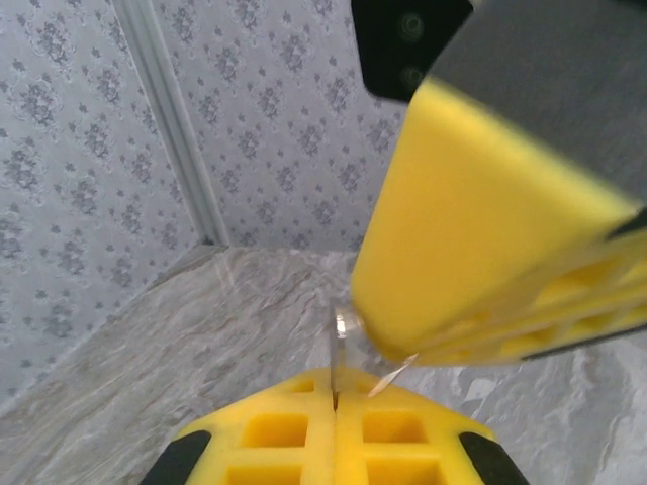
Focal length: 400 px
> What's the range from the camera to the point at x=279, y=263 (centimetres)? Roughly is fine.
64 centimetres
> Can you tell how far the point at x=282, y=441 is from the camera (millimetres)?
72 millimetres
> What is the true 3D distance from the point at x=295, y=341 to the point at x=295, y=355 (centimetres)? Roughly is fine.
2 centimetres
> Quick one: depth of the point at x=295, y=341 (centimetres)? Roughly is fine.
47 centimetres
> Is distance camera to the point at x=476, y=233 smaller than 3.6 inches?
Yes
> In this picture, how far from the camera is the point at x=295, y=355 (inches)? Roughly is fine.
18 inches
